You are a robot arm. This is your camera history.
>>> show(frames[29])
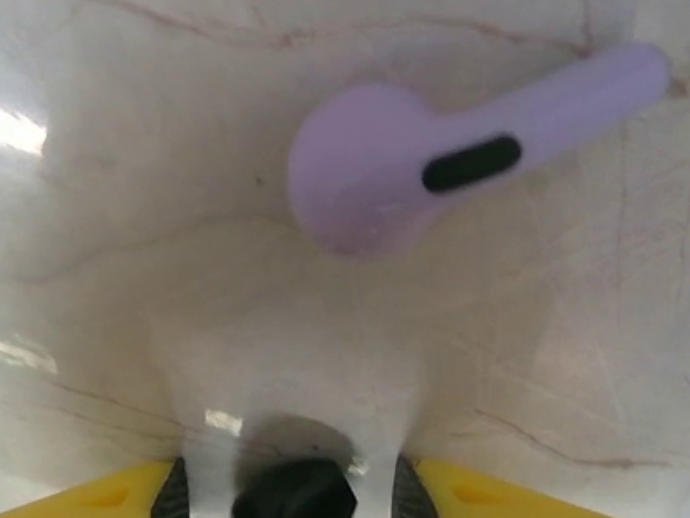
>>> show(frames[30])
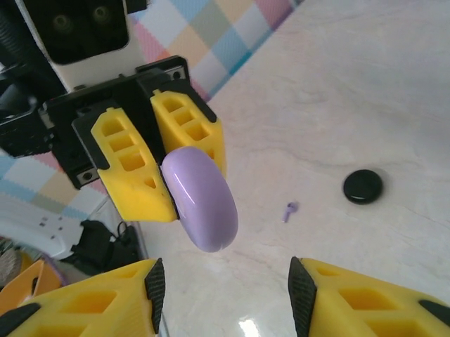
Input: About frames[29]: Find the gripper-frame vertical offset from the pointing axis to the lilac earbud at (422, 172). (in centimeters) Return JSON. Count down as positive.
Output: {"down_cm": -5.6}
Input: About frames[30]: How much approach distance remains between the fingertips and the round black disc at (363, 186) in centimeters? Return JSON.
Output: {"answer_cm": 24.4}
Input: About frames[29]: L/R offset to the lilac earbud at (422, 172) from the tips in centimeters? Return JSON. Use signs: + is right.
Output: {"right_cm": 0.9}
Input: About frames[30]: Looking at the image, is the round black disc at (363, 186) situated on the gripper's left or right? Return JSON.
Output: {"answer": "right"}
